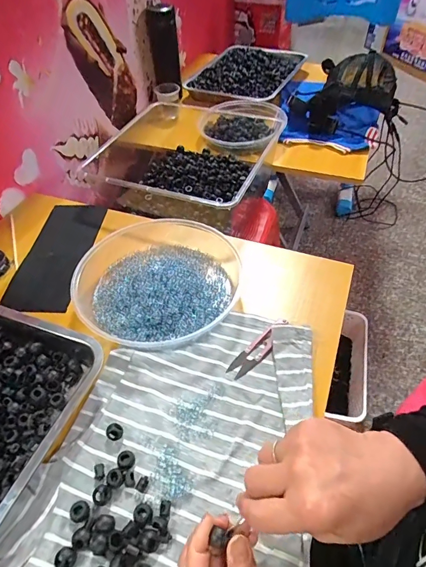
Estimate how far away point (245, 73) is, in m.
1.041
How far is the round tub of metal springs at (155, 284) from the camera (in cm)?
52.8
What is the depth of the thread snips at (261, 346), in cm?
46.1
